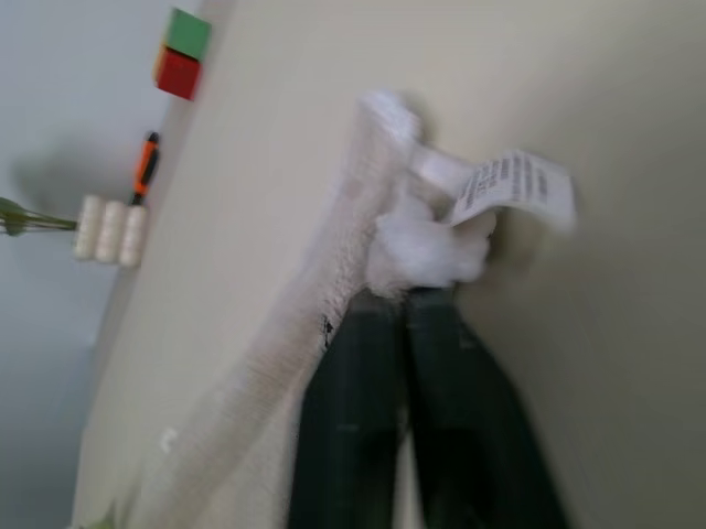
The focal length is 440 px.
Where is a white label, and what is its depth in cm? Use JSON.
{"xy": [521, 181], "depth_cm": 8.4}
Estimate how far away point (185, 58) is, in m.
0.459
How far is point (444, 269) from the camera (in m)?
0.085
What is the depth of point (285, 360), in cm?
14.2
